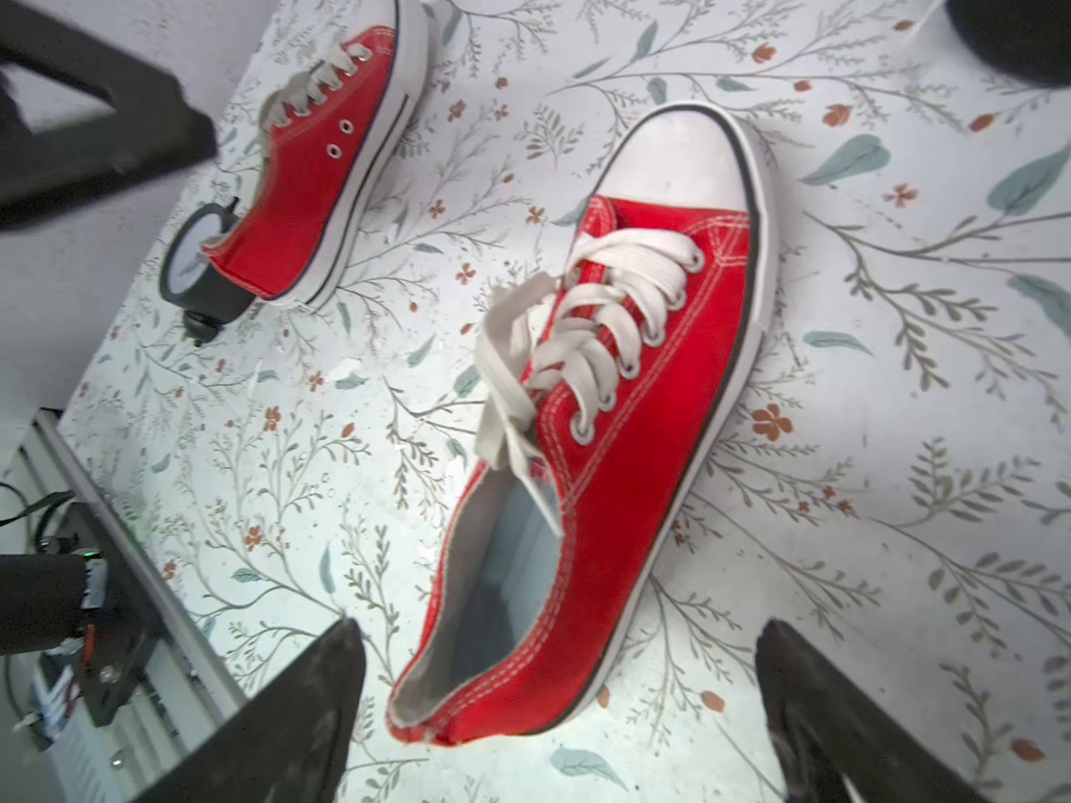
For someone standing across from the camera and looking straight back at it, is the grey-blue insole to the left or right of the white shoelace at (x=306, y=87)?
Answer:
left
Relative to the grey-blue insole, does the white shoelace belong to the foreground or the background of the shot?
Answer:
the background
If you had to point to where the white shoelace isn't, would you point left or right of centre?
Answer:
right
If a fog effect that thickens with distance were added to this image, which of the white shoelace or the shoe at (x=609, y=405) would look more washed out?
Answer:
the white shoelace
